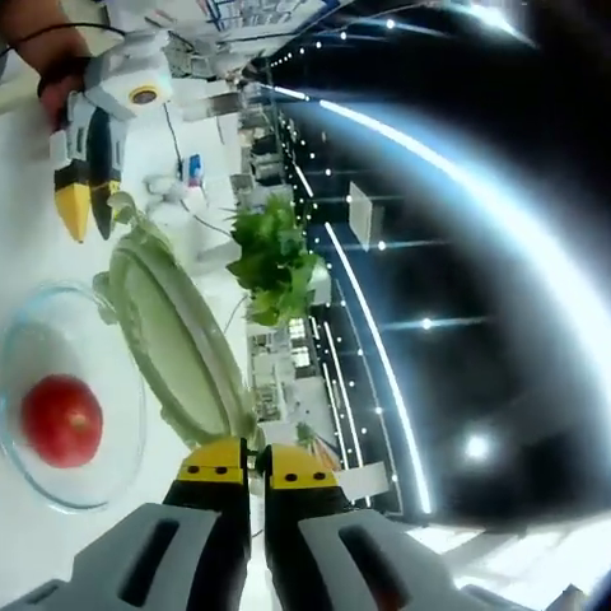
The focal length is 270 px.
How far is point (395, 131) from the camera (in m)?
2.480
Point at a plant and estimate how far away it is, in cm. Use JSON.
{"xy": [275, 266], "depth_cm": 62.9}
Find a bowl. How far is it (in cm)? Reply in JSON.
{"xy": [57, 334], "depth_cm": 19.6}
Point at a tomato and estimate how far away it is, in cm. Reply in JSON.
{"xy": [60, 416], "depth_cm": 13.1}
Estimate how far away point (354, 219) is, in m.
4.308
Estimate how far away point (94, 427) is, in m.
0.156
